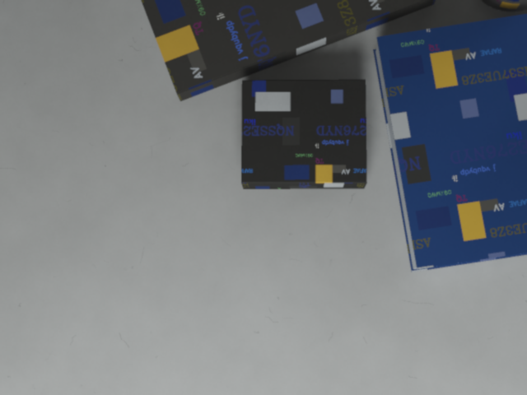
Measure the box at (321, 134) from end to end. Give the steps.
Physical size ≈ 8.9 cm
Opposite edges: (241, 134), (366, 134)
Apparent size = 366 − 241 = 125 px
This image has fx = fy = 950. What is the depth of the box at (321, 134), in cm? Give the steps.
Distance = focal length × physical size ÷ apparent size = 950 × 8.9 ÷ 125 = 67.6 cm
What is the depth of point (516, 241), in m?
0.663
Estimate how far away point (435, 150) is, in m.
0.674
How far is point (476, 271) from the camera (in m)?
0.692
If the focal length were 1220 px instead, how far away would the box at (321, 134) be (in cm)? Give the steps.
Distance = focal length × physical size ÷ apparent size = 1220 × 8.9 ÷ 125 = 86.9 cm
